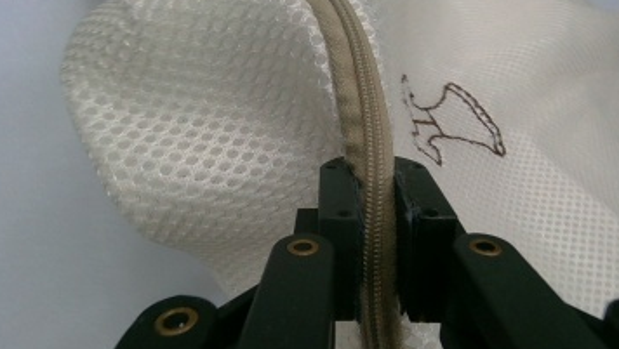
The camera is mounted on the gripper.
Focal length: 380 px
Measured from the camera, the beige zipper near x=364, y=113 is 0.101 meters away.
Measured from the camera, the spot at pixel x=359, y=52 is 0.106 meters away.
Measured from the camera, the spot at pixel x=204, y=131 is 0.120 meters away.
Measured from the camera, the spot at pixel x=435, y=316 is 0.080 meters away.
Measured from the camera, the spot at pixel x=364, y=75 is 0.104 meters away.
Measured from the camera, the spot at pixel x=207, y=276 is 0.166 meters away.
